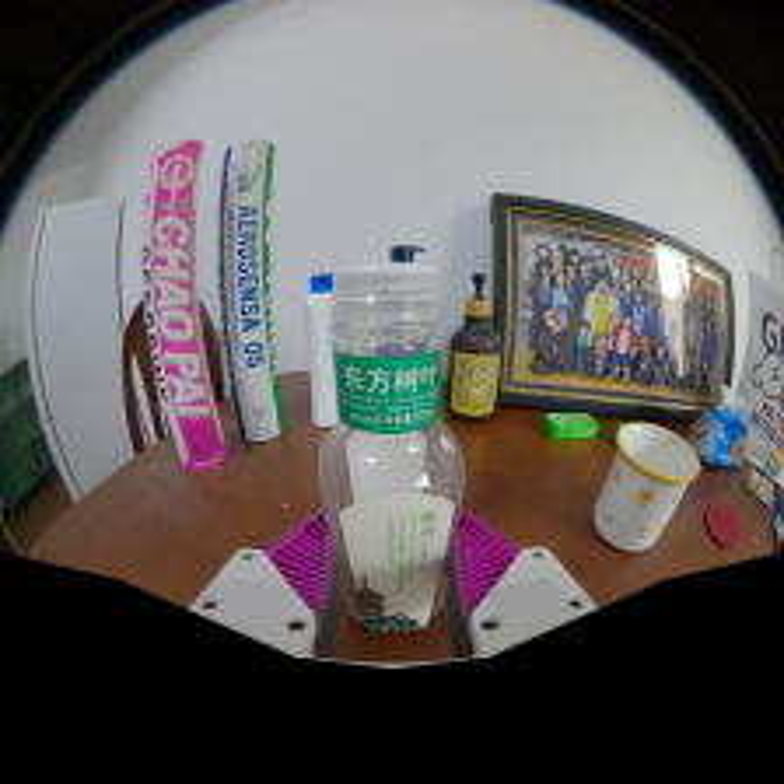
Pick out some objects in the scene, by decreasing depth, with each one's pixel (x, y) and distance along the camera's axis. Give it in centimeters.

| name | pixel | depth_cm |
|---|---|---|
| framed group photo | [600, 313] | 40.2 |
| brown pump bottle | [477, 344] | 37.8 |
| green box | [558, 425] | 36.7 |
| white bottle with blue cap | [320, 302] | 35.1 |
| pink shuttlecock tube | [169, 278] | 22.7 |

